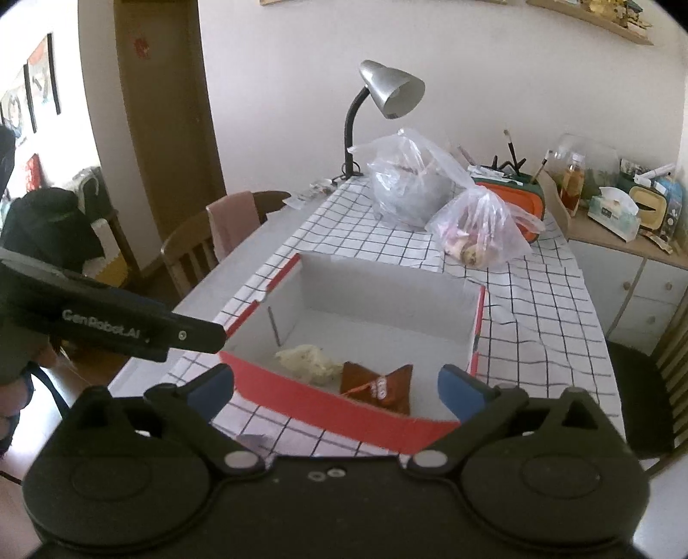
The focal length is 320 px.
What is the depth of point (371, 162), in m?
0.711
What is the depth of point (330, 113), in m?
0.969
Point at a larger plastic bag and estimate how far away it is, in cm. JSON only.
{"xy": [409, 184], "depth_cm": 66.1}
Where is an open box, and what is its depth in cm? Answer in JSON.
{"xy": [369, 310], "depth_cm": 48.2}
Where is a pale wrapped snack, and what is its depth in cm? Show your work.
Location: (308, 363)
Endpoints: (286, 348), (332, 380)
Size in pixels = sqrt((332 - 286)**2 + (380 - 348)**2) = 56 px
Actual size ~ 6.8 cm
Depth = focal length * actual size / size in pixels = 320 * 6.8 / 56 = 38.9 cm
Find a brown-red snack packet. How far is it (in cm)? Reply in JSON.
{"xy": [379, 385], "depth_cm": 33.8}
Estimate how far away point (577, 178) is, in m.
0.645
